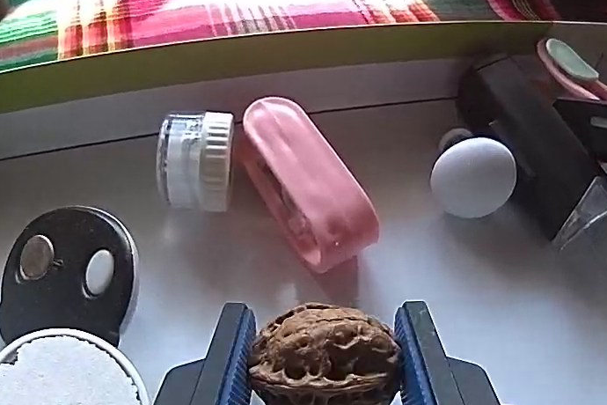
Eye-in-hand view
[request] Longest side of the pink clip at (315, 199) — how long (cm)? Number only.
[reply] 4.9
